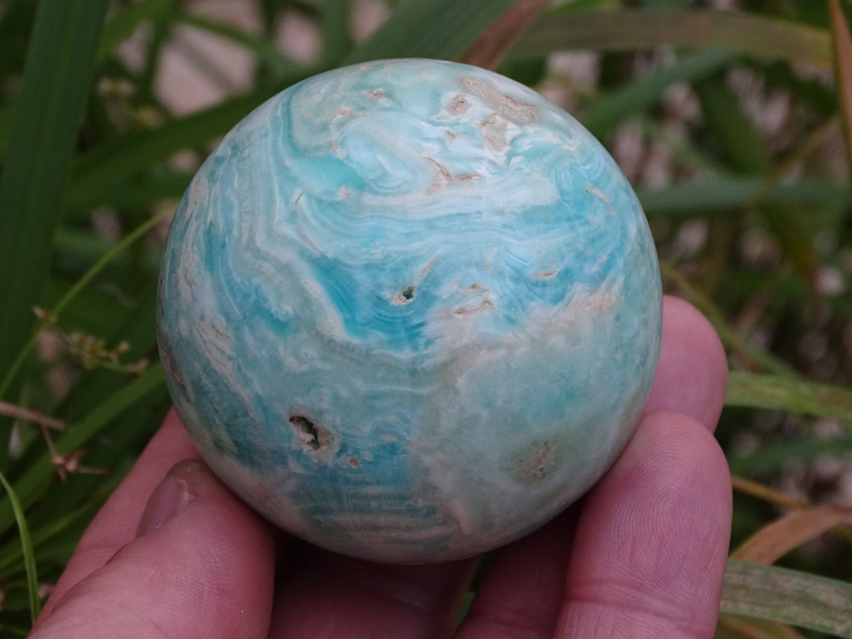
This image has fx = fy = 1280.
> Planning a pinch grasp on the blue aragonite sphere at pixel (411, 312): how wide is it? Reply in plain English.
The blue aragonite sphere at pixel (411, 312): about 6.2 cm.
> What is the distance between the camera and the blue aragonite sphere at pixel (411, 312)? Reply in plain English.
Looks like 15.2 cm.
